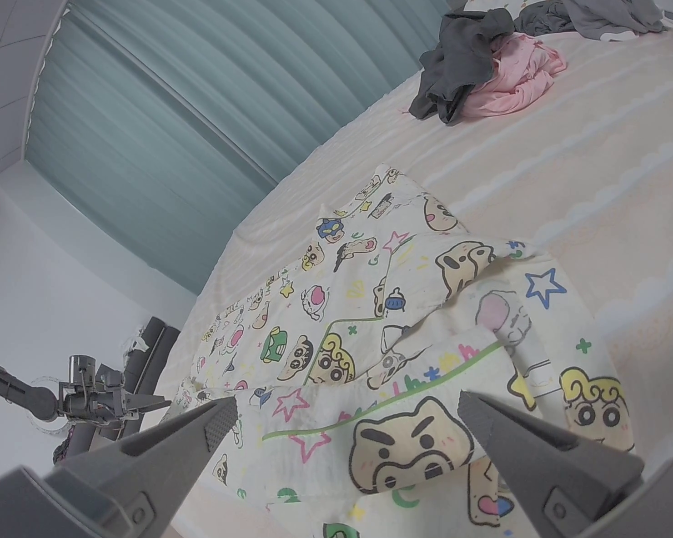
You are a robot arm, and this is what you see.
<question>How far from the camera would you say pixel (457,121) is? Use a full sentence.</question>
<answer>Looking through the camera, pixel (457,121) is about 0.320 m away.</answer>
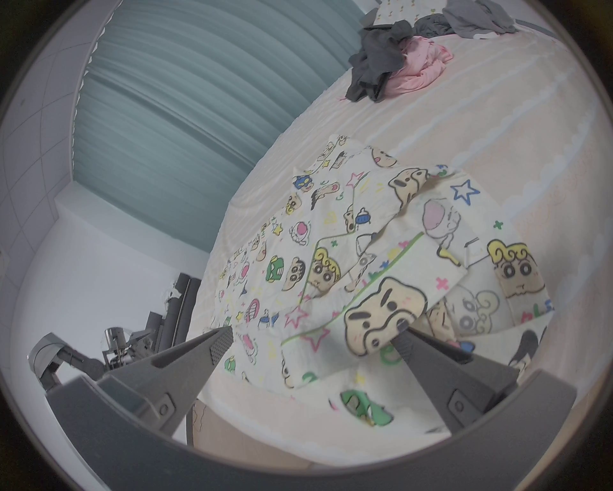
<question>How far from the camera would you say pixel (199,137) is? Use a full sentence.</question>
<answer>Looking through the camera, pixel (199,137) is about 1.195 m away.</answer>
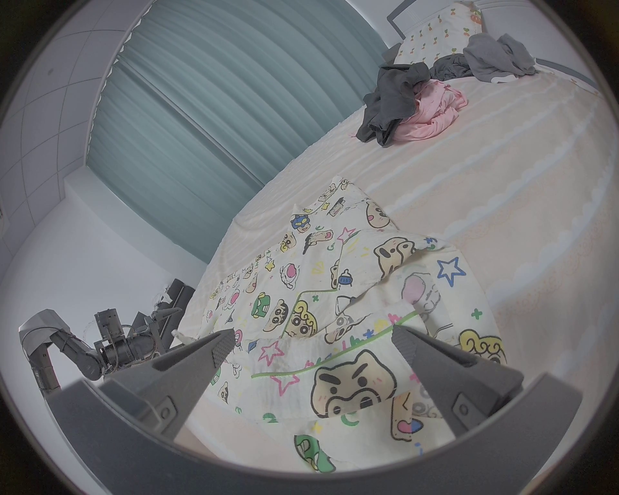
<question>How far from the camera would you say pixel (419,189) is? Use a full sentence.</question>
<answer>Looking through the camera, pixel (419,189) is about 0.193 m away.</answer>
